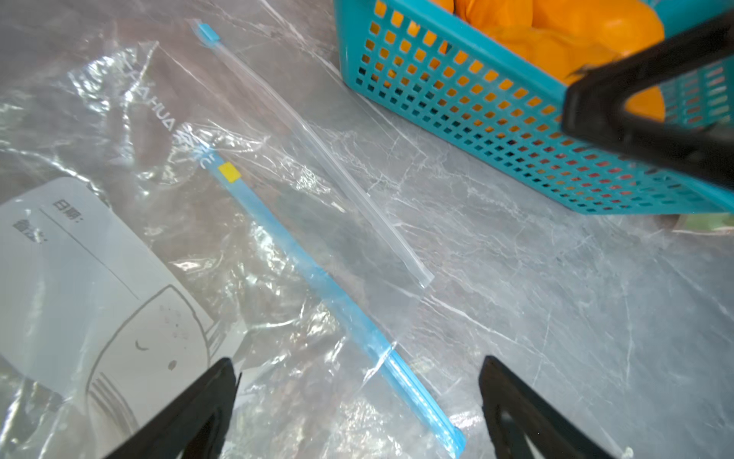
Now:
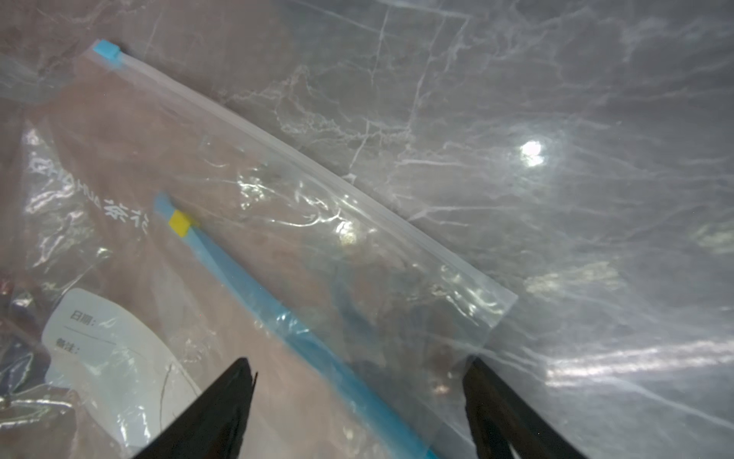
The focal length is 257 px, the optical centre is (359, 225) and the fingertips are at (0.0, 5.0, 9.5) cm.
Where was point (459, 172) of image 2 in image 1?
[416, 212]
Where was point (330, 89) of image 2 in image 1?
[366, 150]
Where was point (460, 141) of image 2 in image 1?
[418, 200]
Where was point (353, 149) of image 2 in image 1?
[371, 182]
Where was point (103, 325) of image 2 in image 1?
[90, 228]
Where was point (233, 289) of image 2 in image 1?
[263, 233]
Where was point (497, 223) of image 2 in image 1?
[427, 238]
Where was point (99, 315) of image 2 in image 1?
[90, 217]
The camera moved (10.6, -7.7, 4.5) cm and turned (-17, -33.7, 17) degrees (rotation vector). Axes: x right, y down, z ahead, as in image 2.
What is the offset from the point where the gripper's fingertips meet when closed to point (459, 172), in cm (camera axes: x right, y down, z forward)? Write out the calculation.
Same point in image 1: (416, 212)
Lens distortion: small
Without the rotation = (416, 212) rotated by (17, 33.7, -17) degrees = (616, 51)
Shift in x = 616 - 459 = 157 px
Pixels from centre = 616 - 359 = 257 px
Depth = (focal length * move right - pixels from centre * move ahead) / shift = (257 * 10.6 - 257 * 4.5) / 157 = (2724.2 - 1156.5) / 157 = 1567.7 / 157 = 10.0 cm
Right of the camera ~ 3.9 cm
Down from the camera ~ -1.9 cm
Offset = (right, down, depth) - fingertips = (3.9, -1.9, 10.0) - (0.0, 5.0, 9.5) = (3.9, -6.9, 0.5) cm
Between the fingers? no
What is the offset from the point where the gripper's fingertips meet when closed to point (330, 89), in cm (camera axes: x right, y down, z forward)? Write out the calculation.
Same point in image 1: (366, 150)
Lens distortion: small
Without the rotation = (366, 150) rotated by (17, 33.7, -17) degrees = (506, 2)
Shift in x = 506 - 330 = 176 px
Pixels from centre = 506 - 359 = 147 px
Depth = (focal length * move right - pixels from centre * move ahead) / shift = (257 * 10.6 - 147 * 4.5) / 176 = (2724.2 - 661.5) / 176 = 2062.7 / 176 = 11.7 cm
Right of the camera ~ -1.3 cm
Down from the camera ~ -5.8 cm
Offset = (right, down, depth) - fingertips = (-1.3, -5.8, 11.7) - (0.0, 5.0, 9.5) = (-1.3, -10.8, 2.2) cm
Between the fingers? no
